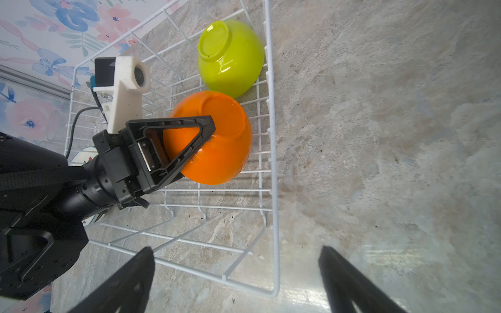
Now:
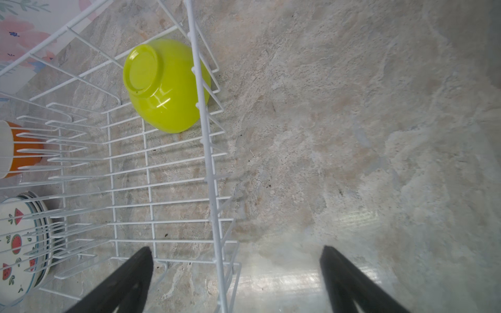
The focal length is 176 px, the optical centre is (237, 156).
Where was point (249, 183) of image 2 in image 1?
[300, 147]
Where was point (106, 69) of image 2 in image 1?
[180, 49]
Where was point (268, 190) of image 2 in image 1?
[319, 155]
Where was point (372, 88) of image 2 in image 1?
[442, 62]
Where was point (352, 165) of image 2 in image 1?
[411, 135]
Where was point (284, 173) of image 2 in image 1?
[337, 139]
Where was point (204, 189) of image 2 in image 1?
[256, 151]
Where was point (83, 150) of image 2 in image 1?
[150, 115]
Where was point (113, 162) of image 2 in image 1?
hidden
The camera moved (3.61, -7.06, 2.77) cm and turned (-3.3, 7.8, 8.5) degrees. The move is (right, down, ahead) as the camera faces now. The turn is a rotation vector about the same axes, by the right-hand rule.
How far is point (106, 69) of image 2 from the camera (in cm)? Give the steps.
Same point in image 1: (180, 49)
Lens distortion: small, but non-square pixels can throw off triangulation
Depth by eye ≈ 34.1 cm
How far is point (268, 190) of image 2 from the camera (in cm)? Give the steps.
Same point in image 1: (319, 155)
Lens distortion: small
Corrected for the turn = (319, 155) rotated by (3.3, -7.8, -8.5) degrees = (290, 135)
Disparity in y = 135 - 190 = -55 px
Pixels from centre = 135 - 156 = -21 px
Depth = (focal length * move down - pixels from centre * move ahead) / disparity = (176 * (-7.06) - (-21) * 2.77) / (-55) = (-1242.56 - (-58.17)) / (-55) = -1184.39 / (-55) = 21.5 cm
